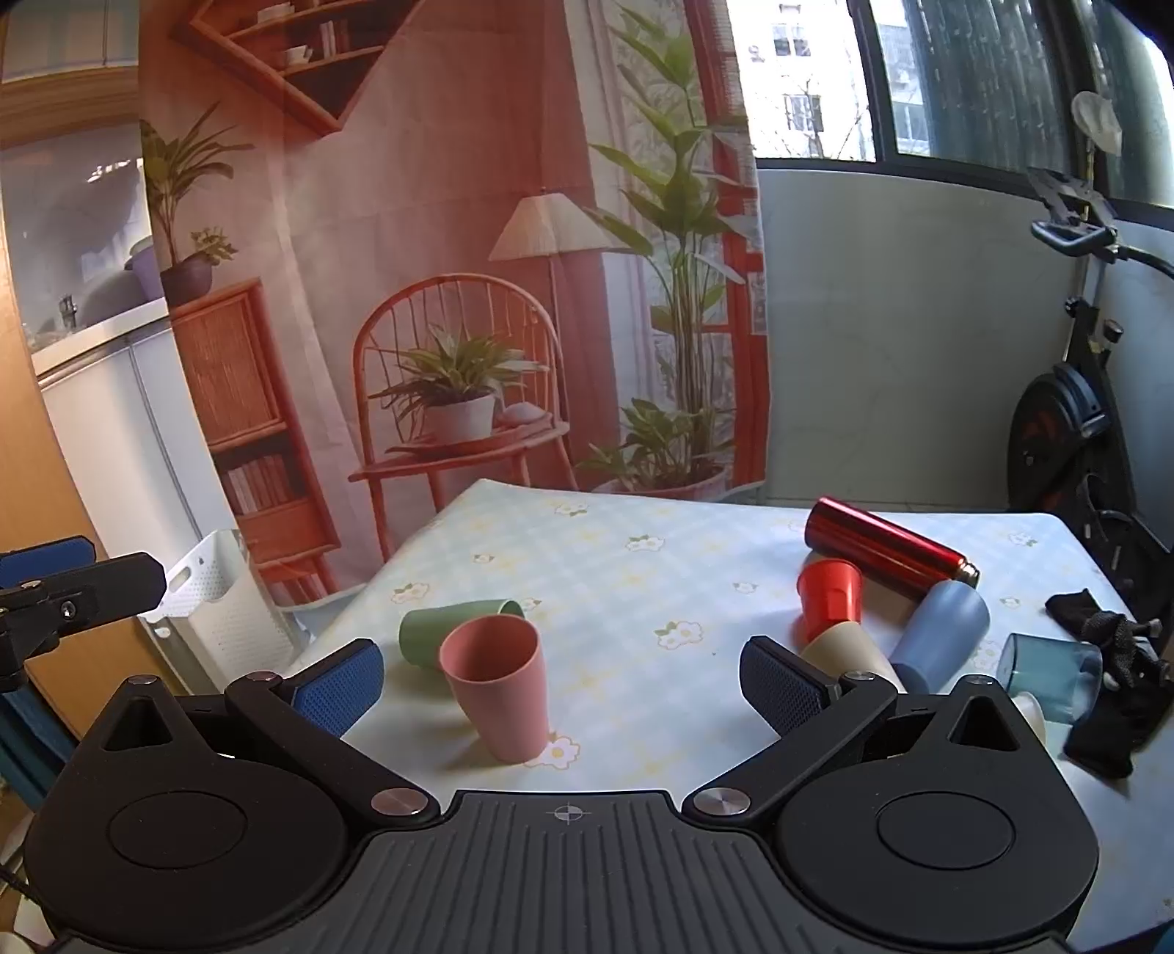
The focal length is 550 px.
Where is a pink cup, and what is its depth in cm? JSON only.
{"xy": [491, 660], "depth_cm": 39.2}
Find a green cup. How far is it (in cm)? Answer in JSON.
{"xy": [422, 627], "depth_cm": 46.9}
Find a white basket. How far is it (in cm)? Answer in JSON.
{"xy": [218, 607], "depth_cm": 95.6}
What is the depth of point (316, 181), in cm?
77.5
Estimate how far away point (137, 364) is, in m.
0.918
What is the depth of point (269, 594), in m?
1.095
